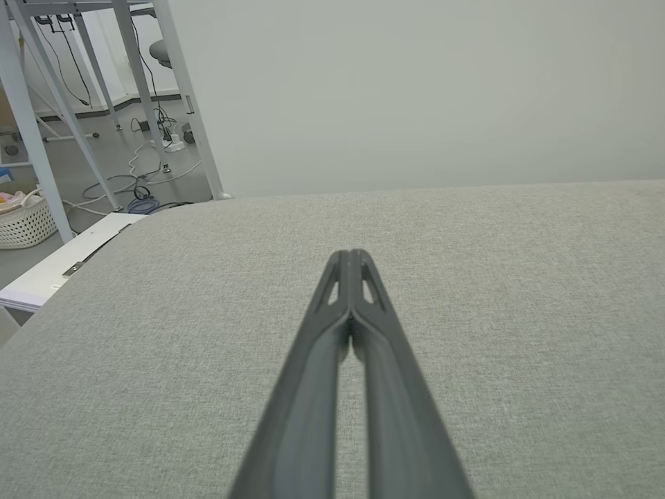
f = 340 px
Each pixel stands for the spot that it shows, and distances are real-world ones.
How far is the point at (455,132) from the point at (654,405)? The distance from the point at (455,132) to the point at (654,405) is 54.1 cm.
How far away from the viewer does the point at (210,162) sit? The photo places the point at (210,162) at a depth of 73.4 cm.
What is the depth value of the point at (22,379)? From the viewpoint of this photo, the point at (22,379) is 27.3 cm away.
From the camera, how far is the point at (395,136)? The point at (395,136) sits 64.9 cm from the camera.
